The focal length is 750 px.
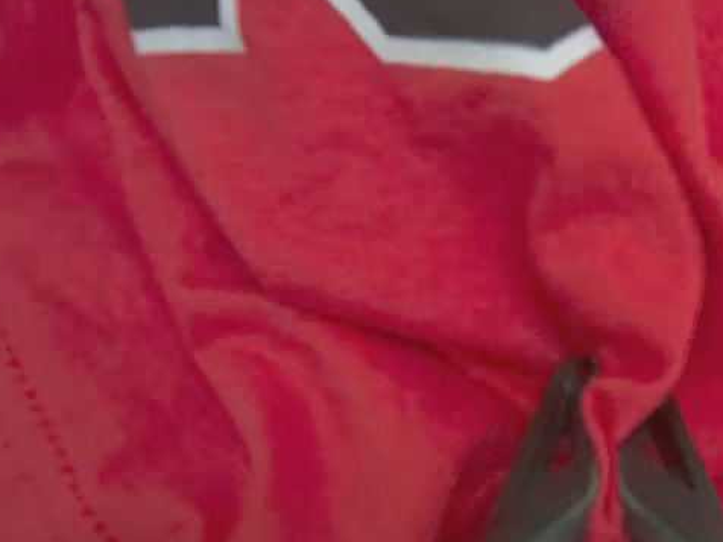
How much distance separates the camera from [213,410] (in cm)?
10.8

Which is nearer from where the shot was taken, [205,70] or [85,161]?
[205,70]

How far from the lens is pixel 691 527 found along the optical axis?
0.064 m

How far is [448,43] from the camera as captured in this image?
88 millimetres

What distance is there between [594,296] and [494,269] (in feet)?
0.047

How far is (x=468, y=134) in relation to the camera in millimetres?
89

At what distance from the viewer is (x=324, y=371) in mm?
96

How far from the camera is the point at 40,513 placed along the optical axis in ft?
0.348

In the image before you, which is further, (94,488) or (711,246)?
(94,488)

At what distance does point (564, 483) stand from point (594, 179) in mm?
34

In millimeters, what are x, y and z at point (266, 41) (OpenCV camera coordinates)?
(-11, -28, 99)

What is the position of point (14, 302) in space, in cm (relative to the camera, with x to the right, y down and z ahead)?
(-4.6, 0.5, 11.8)

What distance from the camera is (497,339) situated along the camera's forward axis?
90 millimetres

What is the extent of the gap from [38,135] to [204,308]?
0.154ft

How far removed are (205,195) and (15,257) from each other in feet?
0.114

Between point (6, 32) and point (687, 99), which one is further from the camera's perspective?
point (6, 32)

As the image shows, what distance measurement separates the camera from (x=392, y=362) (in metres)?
0.096

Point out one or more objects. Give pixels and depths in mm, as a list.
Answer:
- red garment [296, 271]: 97 mm
